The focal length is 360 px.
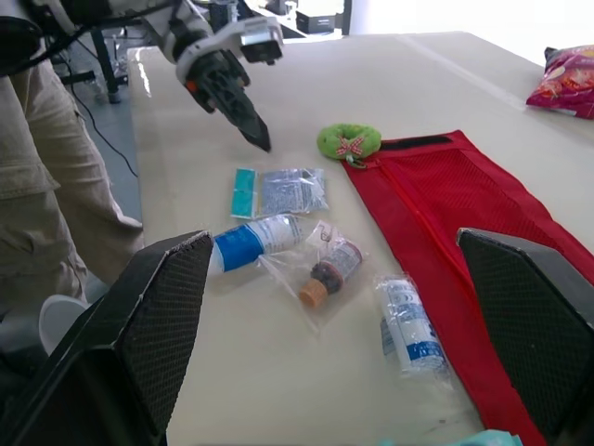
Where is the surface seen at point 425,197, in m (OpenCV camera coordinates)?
(0.139, -0.026, 0.383)

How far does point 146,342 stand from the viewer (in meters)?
0.063

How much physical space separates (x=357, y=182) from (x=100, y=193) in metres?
0.710

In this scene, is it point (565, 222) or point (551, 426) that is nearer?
point (551, 426)

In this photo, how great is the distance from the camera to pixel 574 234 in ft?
1.199

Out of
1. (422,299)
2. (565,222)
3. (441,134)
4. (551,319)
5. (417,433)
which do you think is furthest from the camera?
(441,134)

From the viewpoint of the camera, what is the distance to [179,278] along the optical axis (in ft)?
0.258

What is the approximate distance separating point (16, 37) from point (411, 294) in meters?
0.399

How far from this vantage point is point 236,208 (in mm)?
369

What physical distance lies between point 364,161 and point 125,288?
39.1cm

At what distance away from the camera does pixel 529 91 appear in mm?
648

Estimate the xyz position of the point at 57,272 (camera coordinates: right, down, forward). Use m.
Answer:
(-0.470, 0.100, 0.707)

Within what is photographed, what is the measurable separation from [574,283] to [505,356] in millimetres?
23

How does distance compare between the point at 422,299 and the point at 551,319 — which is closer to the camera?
the point at 551,319

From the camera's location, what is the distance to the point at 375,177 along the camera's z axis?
16.10 inches

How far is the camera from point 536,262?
0.071 metres

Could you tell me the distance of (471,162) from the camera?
17.30 inches

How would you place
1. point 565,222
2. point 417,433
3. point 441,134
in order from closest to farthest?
1. point 417,433
2. point 565,222
3. point 441,134

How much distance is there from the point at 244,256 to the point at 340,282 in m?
0.082

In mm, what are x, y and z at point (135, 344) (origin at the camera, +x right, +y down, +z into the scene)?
(-27, 21, 60)

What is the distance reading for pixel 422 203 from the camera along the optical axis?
373 millimetres

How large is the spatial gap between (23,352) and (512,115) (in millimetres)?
703

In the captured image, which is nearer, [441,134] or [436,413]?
[436,413]
